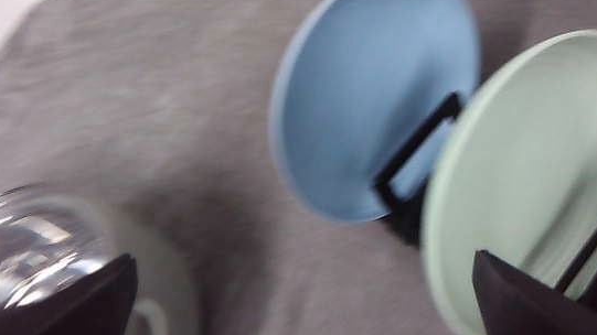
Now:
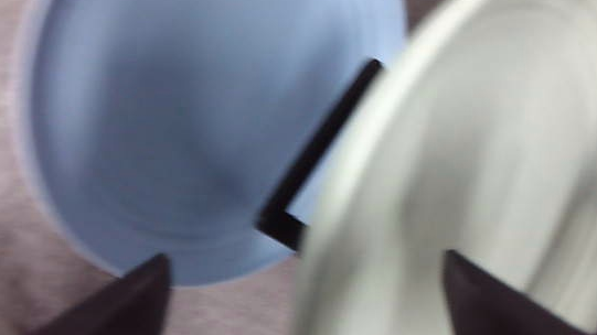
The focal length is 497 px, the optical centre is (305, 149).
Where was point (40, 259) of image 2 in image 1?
[191, 213]
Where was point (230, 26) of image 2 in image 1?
[370, 62]
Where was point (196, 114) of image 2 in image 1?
[343, 113]
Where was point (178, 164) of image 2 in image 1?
[328, 142]
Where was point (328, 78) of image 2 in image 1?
[422, 102]
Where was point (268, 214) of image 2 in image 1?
[381, 179]
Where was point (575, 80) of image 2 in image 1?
[579, 110]
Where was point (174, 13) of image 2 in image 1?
[344, 51]
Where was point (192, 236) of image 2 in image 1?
[330, 189]
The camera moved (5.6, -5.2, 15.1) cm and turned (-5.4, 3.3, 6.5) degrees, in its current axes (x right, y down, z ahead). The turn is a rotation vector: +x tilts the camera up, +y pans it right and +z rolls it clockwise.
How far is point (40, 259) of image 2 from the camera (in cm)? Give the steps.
In image 1: (191, 213)
Lens distortion: small
Without the rotation = (191, 213) rotated by (5.4, -3.3, -6.5) degrees = (167, 181)
Shift in x = 167 - 40 = 127 px
Pixels from centre = 167 - 305 = -138 px
Depth = (focal length · move right - pixels from centre · move ahead) / shift = (497 · 5.6 - (-138) · 15.1) / 127 = (2783.2 - (-2083.8)) / 127 = 4867 / 127 = 38.3 cm
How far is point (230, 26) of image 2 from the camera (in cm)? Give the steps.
In image 1: (370, 62)
Lens distortion: small
Without the rotation = (370, 62) rotated by (5.4, -3.3, -6.5) degrees = (329, 8)
Shift in x = 329 - 230 = 99 px
Pixels from centre = 329 - 305 = 24 px
Depth = (focal length · move right - pixels from centre · move ahead) / shift = (497 · 5.6 - 24 · 15.1) / 99 = (2783.2 - 362.4) / 99 = 2420.8 / 99 = 24.5 cm
